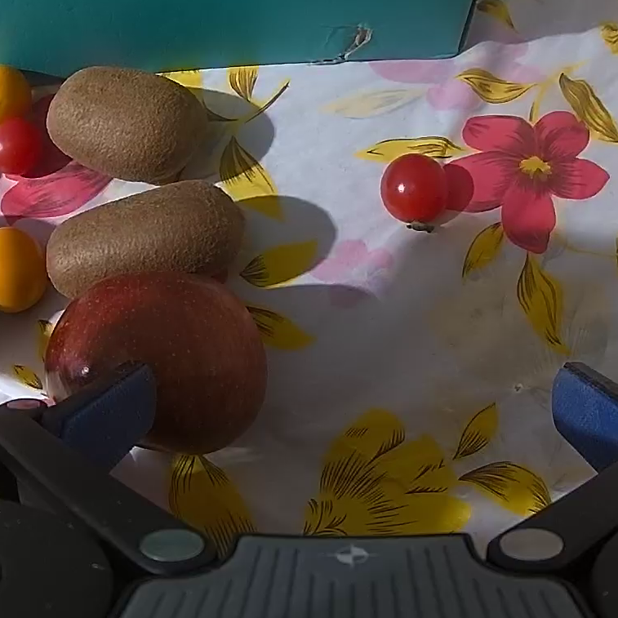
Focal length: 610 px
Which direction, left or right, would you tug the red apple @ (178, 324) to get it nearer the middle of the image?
Right
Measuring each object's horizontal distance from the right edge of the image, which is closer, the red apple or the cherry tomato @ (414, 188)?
The cherry tomato
